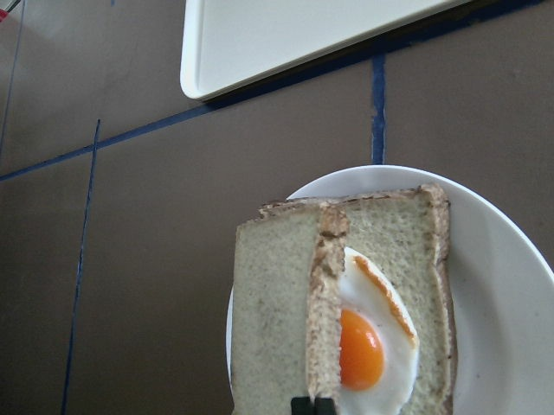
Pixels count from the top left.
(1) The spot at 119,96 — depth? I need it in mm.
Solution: ~509 mm
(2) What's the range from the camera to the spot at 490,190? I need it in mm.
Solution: ~217 mm
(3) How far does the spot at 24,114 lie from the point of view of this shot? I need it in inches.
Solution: ~29.0 in
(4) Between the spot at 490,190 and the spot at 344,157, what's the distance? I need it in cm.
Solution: ~9.7 cm
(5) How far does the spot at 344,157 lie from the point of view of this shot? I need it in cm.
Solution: ~28.1 cm
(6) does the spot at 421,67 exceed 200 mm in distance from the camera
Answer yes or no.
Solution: yes
